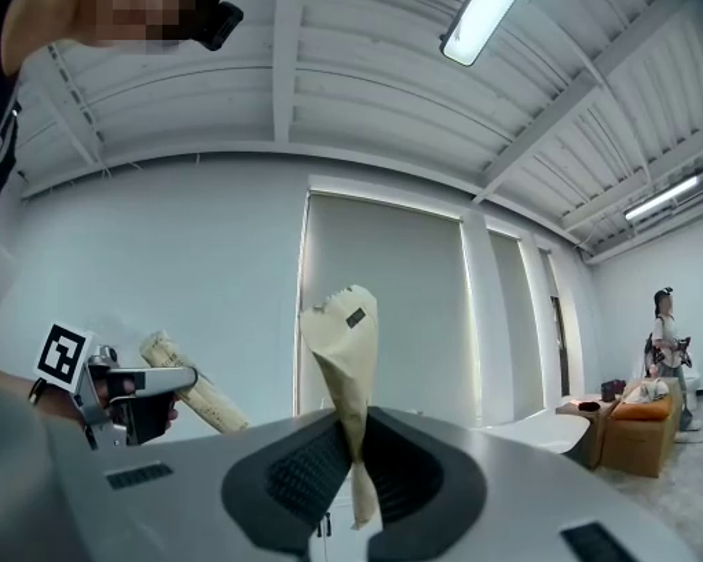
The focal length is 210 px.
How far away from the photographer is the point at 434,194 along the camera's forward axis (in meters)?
1.93

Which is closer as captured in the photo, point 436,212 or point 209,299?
point 209,299

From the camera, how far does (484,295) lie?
1738mm

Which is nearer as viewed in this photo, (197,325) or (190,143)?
(197,325)

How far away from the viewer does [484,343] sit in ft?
5.36

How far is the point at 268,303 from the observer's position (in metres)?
1.30

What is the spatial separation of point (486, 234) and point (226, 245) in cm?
239.7

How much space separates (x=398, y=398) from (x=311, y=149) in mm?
2081

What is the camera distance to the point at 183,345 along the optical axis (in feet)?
3.60

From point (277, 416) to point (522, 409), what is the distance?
8.107ft

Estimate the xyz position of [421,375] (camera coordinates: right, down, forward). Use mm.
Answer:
(558, 743, 1494)

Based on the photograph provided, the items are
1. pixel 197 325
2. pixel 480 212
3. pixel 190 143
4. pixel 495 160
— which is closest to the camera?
pixel 197 325

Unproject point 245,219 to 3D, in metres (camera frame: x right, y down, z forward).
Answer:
(-0.790, -0.468, 1.453)

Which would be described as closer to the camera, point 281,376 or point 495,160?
point 281,376

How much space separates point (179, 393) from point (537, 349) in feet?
10.11

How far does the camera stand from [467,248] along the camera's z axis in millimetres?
2029

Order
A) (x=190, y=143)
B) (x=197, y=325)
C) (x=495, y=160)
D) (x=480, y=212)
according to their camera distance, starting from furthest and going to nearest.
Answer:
(x=480, y=212) > (x=495, y=160) > (x=190, y=143) > (x=197, y=325)

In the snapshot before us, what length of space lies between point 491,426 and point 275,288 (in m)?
2.08

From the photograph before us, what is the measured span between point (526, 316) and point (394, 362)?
1861 millimetres

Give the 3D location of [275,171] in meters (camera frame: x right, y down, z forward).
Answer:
(-0.643, -0.942, 1.642)

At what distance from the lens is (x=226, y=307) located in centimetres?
123.4

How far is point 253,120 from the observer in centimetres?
141.2

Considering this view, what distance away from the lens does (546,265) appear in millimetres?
2237
